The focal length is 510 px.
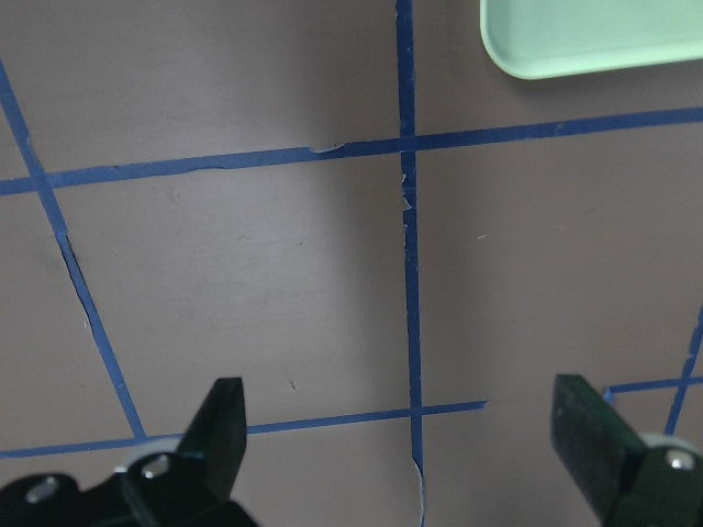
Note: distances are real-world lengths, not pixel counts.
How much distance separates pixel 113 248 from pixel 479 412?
0.325 metres

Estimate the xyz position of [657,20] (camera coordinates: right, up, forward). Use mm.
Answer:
(178, 145, 307)

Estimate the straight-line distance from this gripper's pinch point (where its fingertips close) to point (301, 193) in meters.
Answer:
0.211

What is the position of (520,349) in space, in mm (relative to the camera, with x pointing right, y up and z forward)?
(131, -72, 423)

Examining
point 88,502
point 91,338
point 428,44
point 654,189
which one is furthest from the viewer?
point 91,338

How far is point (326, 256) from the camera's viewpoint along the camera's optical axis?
0.369m

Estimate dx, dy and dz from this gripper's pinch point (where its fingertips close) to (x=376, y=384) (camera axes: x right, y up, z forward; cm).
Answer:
(0.2, -6.4, 27.0)

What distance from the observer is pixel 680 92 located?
33.0cm

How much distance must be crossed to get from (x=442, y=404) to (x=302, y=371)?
0.413 feet

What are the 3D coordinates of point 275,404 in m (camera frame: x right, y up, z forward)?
(-0.072, -0.120, 0.432)

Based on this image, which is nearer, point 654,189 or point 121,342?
point 654,189

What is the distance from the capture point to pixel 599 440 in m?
0.114

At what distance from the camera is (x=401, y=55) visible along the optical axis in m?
0.309

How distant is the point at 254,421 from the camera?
44.0 cm

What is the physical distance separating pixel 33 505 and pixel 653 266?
1.362 ft

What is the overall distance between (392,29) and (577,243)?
202 mm

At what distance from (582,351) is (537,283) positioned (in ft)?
0.275

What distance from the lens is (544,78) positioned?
0.309m

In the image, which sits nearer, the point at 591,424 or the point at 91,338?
the point at 591,424

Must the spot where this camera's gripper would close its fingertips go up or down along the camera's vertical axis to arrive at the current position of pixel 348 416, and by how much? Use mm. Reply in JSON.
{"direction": "down", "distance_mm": 96}

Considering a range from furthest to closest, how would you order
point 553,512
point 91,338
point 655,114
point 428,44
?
point 553,512, point 91,338, point 655,114, point 428,44

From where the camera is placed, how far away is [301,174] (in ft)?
1.114

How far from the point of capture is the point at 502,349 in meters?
0.421

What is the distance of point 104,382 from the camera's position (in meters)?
0.410

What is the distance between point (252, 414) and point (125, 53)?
0.951ft

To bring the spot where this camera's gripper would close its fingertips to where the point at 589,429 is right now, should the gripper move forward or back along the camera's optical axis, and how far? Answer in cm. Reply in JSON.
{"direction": "back", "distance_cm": 3.9}

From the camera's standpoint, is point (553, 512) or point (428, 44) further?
point (553, 512)
